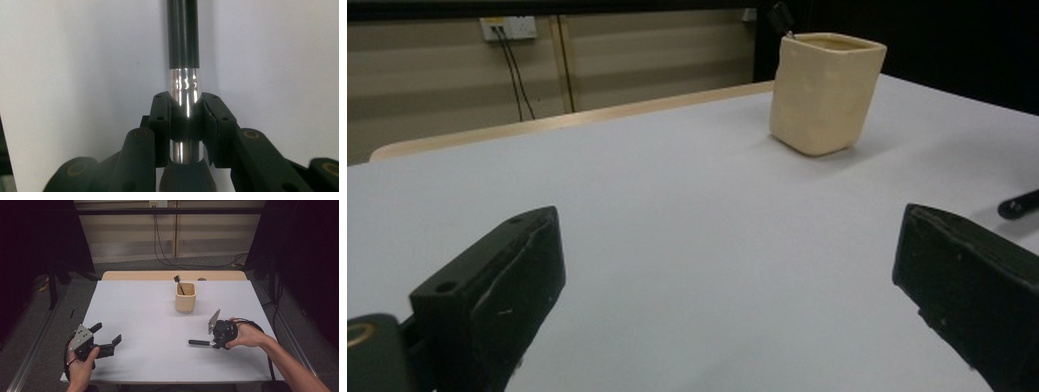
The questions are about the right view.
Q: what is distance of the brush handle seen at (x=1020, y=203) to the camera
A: about 27.7 centimeters
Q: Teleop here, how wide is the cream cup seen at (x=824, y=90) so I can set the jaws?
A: about 9.8 centimeters
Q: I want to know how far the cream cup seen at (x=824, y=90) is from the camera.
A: about 33.3 centimeters
